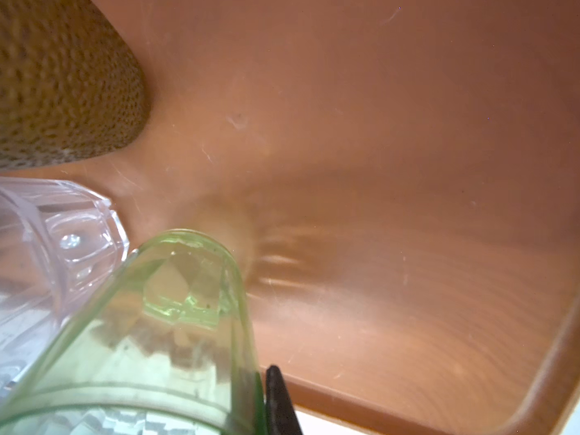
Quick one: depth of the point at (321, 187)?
143 millimeters, roughly.

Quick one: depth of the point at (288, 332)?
156 millimeters, roughly.

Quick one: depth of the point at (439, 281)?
150 millimeters, roughly.

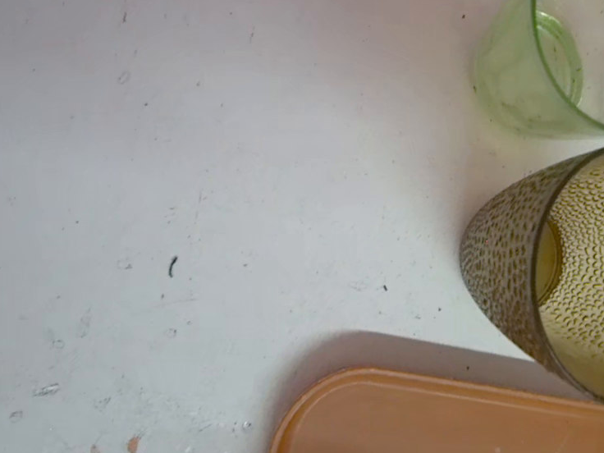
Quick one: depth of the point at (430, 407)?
237 millimeters, roughly.

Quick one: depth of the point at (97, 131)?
233 millimeters, roughly.

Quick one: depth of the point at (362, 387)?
236 millimeters, roughly.

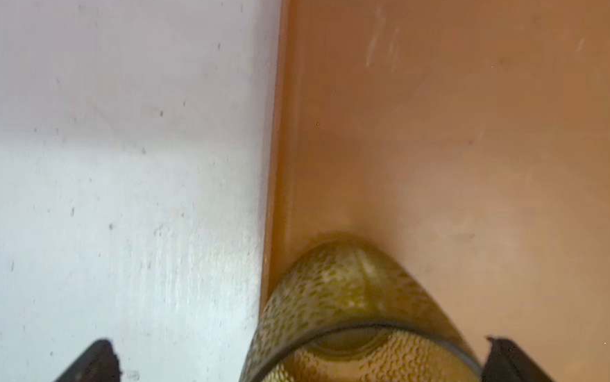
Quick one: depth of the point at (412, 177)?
188 millimeters, roughly.

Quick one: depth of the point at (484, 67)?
178 millimeters, roughly.

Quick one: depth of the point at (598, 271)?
201 millimeters, roughly.

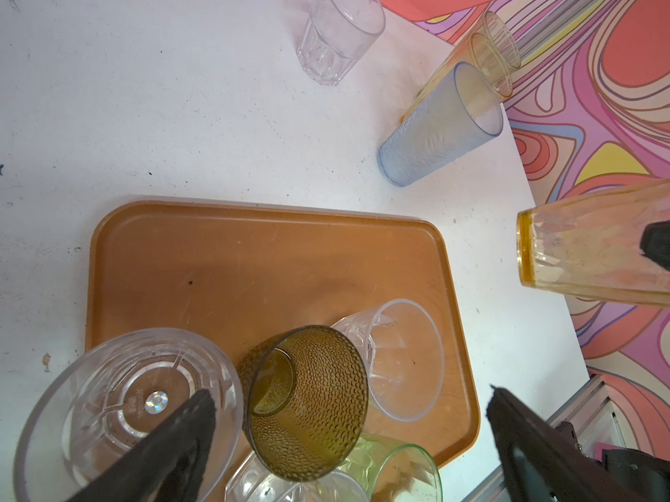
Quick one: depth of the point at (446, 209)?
445 millimeters, roughly.

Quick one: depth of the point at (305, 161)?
331 millimeters, roughly.

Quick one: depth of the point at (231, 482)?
219 millimeters, roughly.

